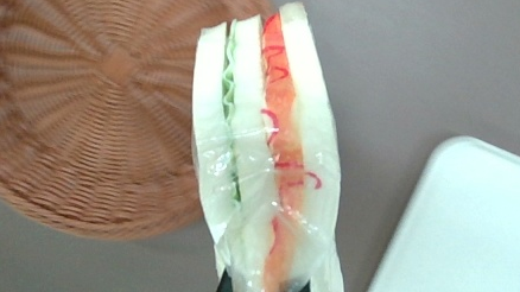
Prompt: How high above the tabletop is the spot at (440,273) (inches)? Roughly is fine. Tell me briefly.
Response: The spot at (440,273) is 0 inches above the tabletop.

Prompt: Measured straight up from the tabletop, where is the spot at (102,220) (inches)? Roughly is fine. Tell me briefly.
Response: The spot at (102,220) is 2 inches above the tabletop.

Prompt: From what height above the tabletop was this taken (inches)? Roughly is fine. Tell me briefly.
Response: The camera is 17 inches above the tabletop.

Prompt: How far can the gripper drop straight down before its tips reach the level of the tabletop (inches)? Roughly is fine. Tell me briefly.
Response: The fingertips are 11 inches off the tabletop.

